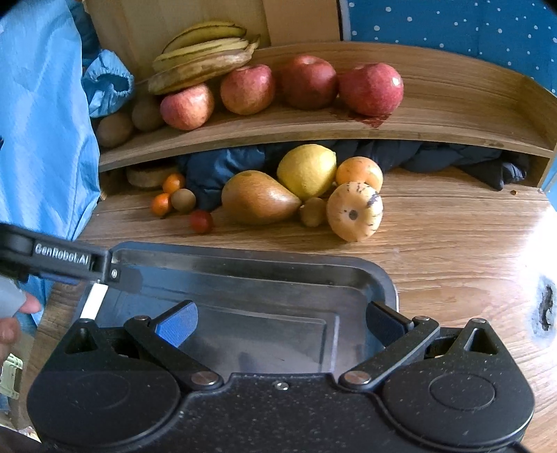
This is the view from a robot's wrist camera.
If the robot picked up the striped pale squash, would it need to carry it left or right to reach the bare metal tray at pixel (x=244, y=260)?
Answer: left
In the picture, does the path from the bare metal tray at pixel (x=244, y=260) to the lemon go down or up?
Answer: up
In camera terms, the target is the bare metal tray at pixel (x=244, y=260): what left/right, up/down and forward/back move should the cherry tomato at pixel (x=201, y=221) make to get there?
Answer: right: 4.9 cm / down: 3.5 cm / back: 3.5 cm
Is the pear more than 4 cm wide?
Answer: yes
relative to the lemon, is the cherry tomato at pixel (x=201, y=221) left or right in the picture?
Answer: left
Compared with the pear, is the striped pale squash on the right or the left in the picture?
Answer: right
